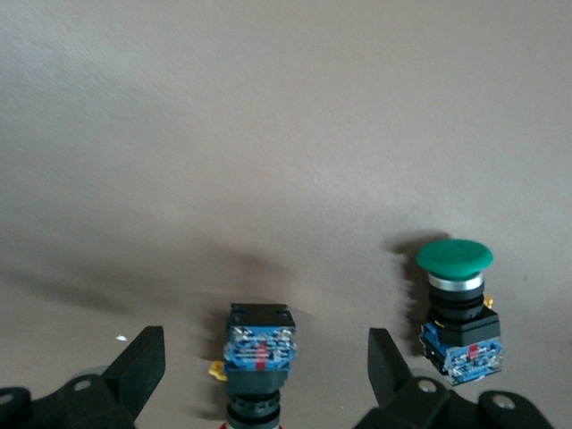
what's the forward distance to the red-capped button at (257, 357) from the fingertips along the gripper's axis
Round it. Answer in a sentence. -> For the fingertips to be even with the red-capped button at (257, 357), the arm must advance 1 centimeter.
